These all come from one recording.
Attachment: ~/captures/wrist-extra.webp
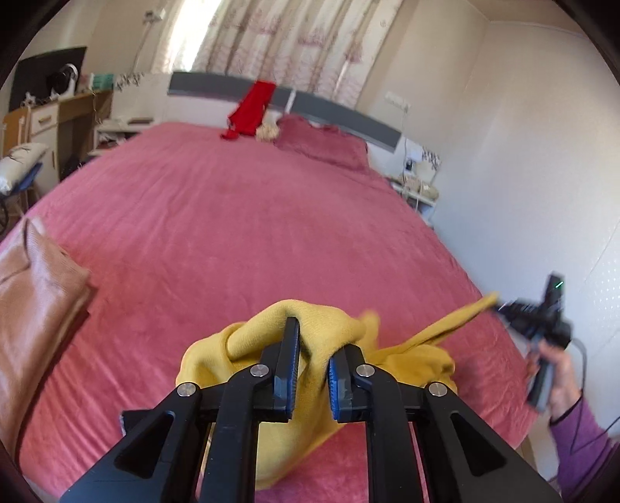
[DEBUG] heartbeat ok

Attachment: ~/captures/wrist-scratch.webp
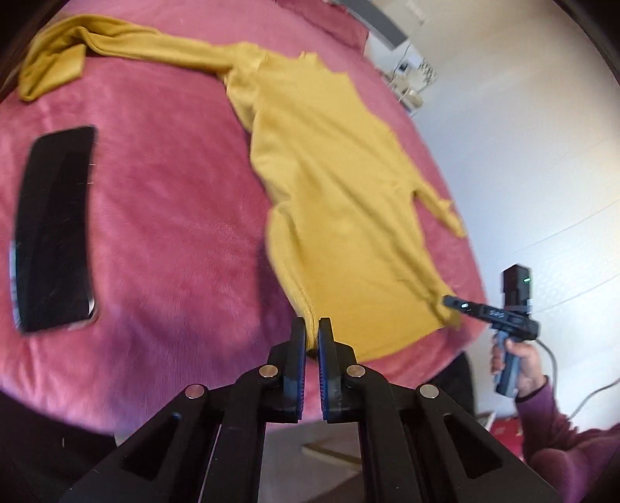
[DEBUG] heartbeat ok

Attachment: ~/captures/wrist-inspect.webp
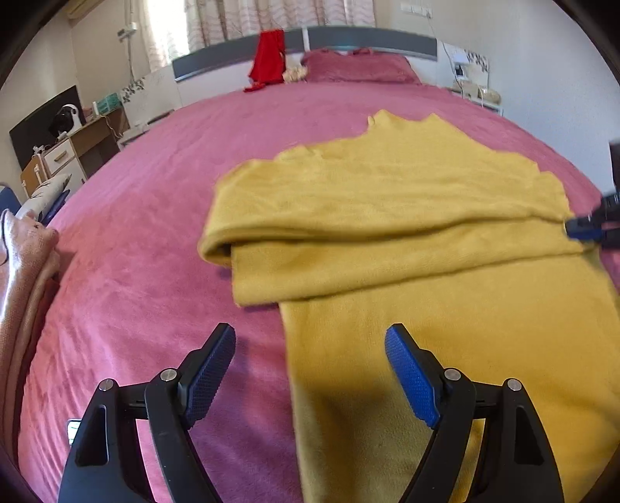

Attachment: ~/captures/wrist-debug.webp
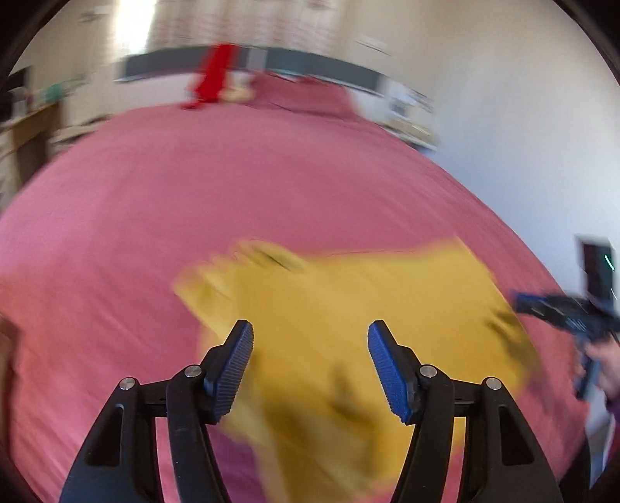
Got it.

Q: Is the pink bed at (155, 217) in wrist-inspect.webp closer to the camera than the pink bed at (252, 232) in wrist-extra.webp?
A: Yes.
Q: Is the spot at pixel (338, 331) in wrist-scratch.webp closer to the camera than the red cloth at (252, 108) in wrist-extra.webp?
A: Yes.
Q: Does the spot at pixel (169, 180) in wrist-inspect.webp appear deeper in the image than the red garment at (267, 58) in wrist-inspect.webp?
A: No.
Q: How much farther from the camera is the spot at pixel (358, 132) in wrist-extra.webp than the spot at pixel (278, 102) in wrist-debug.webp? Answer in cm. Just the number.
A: 57.2
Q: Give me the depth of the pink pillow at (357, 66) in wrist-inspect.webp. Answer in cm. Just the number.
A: 95.1
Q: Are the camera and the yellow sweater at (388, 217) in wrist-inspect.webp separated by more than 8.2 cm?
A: Yes.
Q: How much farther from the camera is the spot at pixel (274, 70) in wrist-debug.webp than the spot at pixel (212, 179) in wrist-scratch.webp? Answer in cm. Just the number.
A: 85.4
